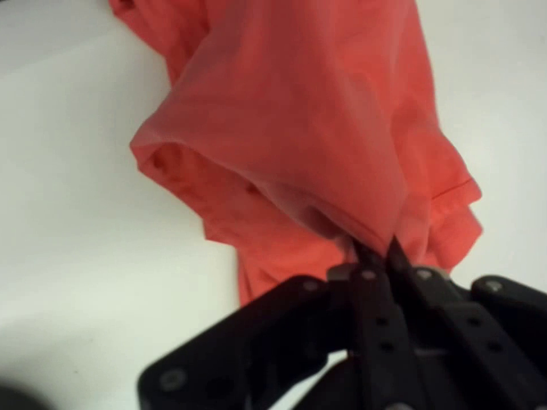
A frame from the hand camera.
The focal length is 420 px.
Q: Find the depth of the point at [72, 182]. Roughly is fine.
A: 11in
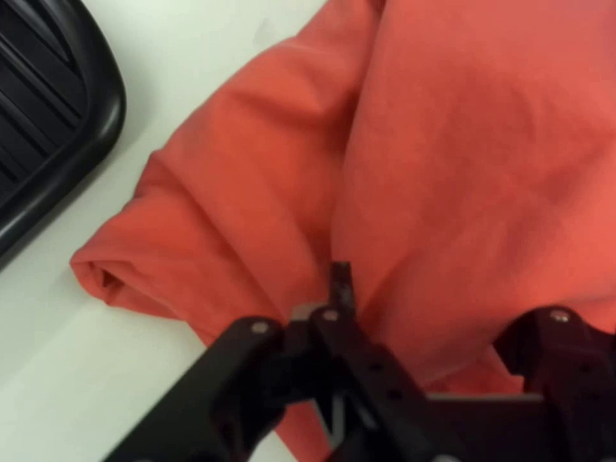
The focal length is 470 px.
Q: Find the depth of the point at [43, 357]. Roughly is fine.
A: 8in
